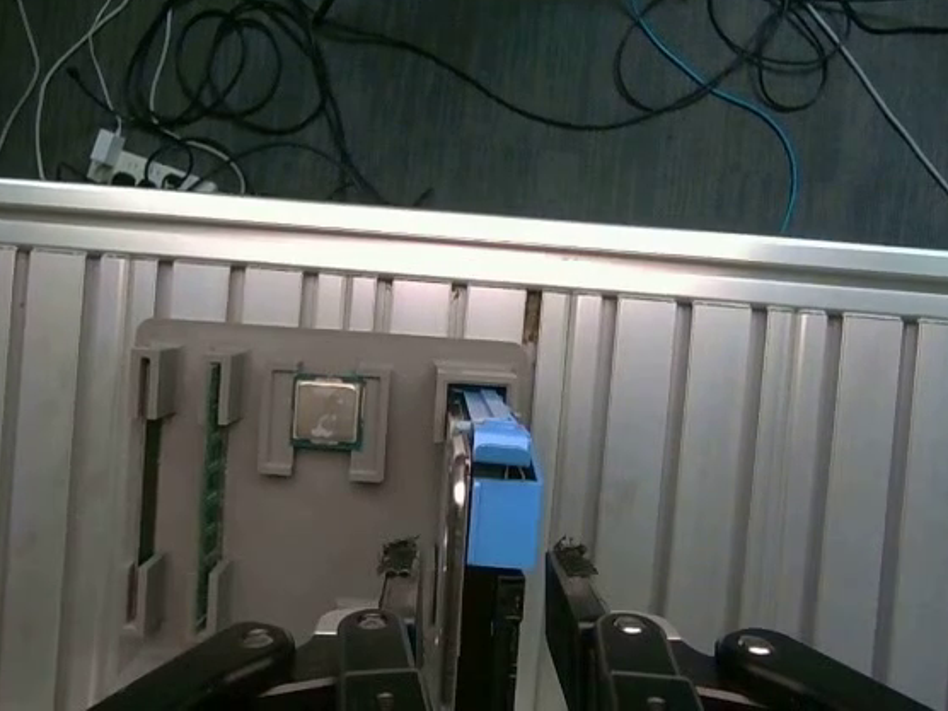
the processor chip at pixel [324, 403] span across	3.4 cm
